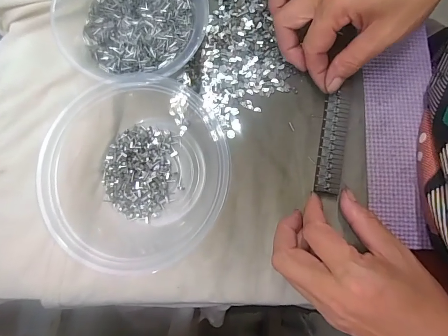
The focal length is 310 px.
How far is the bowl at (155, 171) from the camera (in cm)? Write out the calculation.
Edge pixels: (130, 76), (131, 274)
Physical size ≈ 15.5 cm
Apparent size = √((131 − 130)² + (274 − 76)²) = 198 px
Distance from the camera = focal length × physical size ÷ apparent size = 310 × 15.5 ÷ 198 = 24.3 cm
